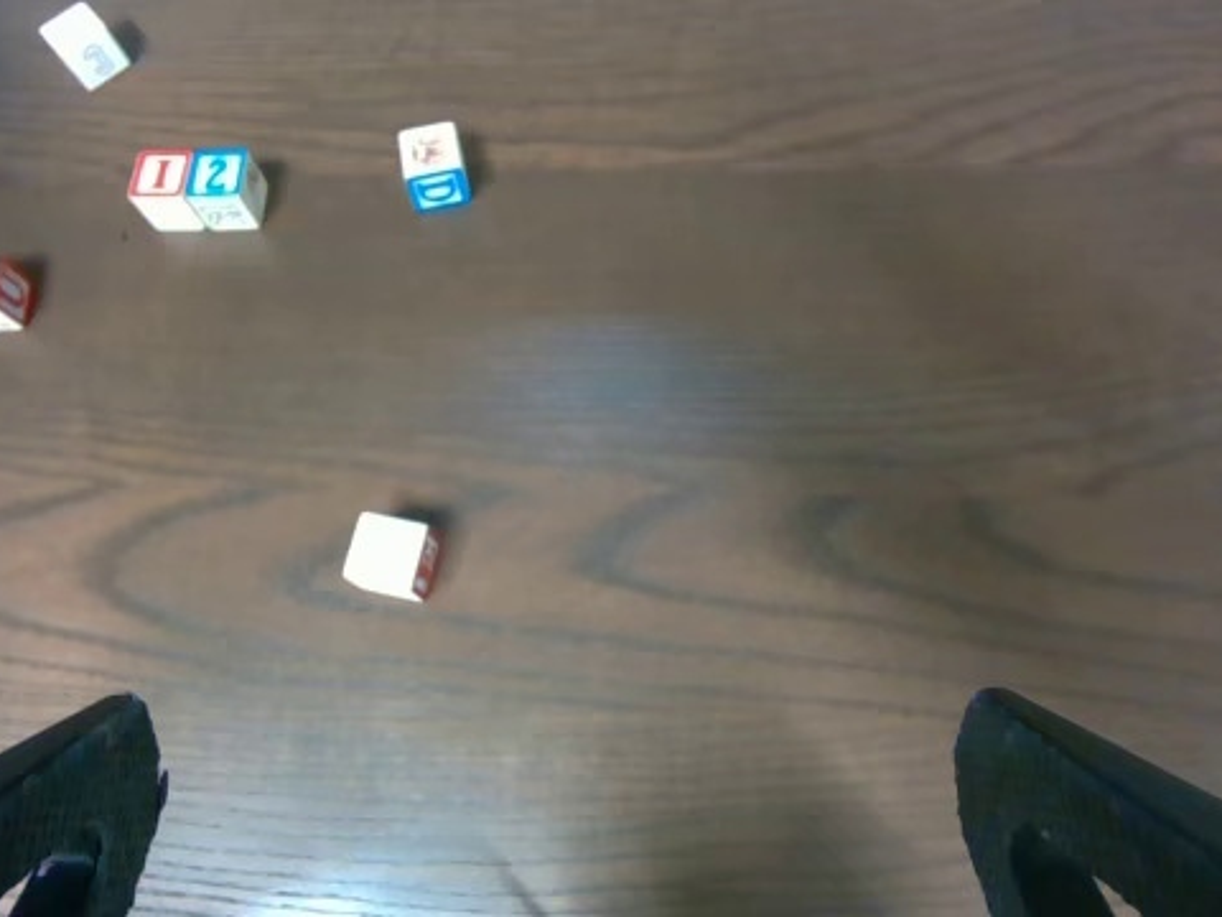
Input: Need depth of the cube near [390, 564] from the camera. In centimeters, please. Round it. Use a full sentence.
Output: The estimated depth of the cube near [390, 564] from the camera is 35 cm.
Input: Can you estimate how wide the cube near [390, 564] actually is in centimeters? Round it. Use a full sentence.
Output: The physical width of the cube near [390, 564] comes out to 4 cm.
